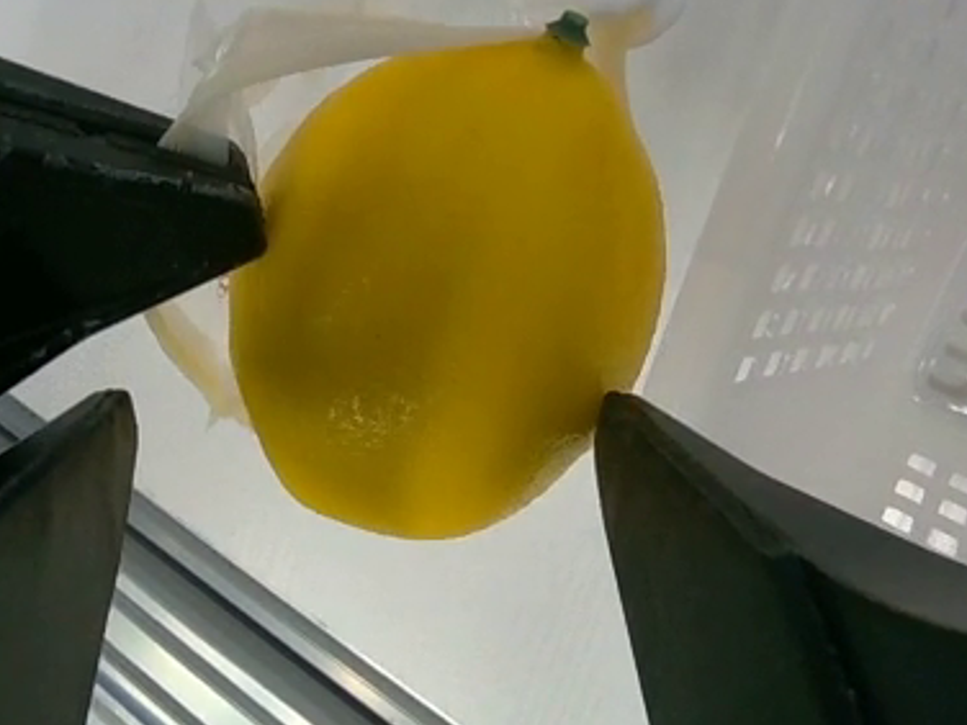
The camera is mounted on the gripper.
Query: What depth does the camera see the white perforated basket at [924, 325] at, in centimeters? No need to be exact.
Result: 27
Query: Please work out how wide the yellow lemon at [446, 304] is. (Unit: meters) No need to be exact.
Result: 0.06
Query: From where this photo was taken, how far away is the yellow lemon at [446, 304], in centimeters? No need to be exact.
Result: 14
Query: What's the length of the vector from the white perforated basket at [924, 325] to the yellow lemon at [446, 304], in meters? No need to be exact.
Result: 0.19
